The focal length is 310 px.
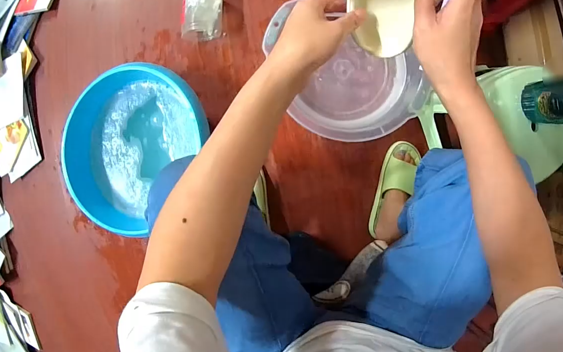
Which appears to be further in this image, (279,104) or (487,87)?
(487,87)

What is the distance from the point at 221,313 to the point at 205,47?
62.3 cm

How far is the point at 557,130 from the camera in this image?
0.443 m

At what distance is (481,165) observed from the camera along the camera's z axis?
24.8 centimetres

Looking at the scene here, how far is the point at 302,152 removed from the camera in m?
0.742

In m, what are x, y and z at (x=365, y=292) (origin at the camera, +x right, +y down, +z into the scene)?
(0.136, 0.199, 0.484)

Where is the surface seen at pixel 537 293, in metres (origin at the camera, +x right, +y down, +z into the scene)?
(0.221, 0.109, 0.187)

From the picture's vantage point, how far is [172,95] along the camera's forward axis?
0.655 m

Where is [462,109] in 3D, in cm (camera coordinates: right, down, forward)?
(16.5, -6.3, 24.4)

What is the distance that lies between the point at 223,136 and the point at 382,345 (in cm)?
34.5

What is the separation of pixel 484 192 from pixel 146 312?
1.053 ft

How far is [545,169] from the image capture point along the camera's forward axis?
45.9 centimetres

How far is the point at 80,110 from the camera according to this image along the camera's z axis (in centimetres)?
59.1

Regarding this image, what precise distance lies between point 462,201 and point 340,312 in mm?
293

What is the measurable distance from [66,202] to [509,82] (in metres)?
1.174

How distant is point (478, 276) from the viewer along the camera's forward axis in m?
0.317

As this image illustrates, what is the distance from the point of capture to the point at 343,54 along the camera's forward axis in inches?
27.56

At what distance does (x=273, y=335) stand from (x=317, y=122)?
416mm

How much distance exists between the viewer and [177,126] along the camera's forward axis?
660mm
